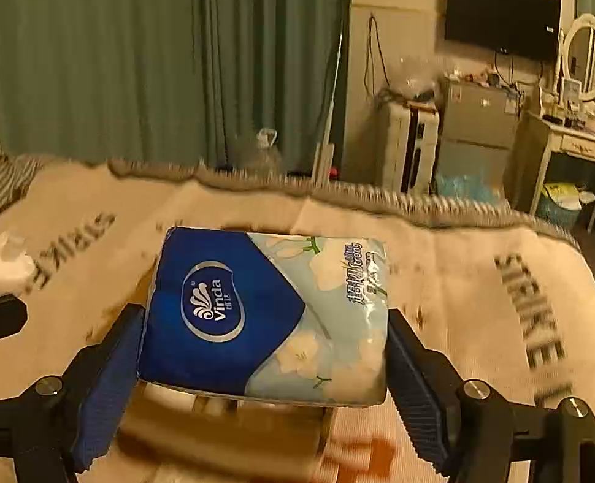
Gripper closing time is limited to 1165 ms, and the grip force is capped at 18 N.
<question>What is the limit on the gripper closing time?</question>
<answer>1165 ms</answer>
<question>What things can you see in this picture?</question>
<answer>tissue pack, gripper, box, blanket, curtain, suitcase, TV, small fridge, dressing table</answer>
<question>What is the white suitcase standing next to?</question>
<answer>a small fridge</answer>
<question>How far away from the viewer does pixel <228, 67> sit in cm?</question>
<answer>216.3 cm</answer>
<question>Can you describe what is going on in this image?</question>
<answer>A gripper holds a blue Vinda tissue pack above an open box on a bed in a furnished room.</answer>
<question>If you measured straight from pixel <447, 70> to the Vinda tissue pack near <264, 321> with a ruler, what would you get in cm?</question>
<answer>208.5 cm</answer>
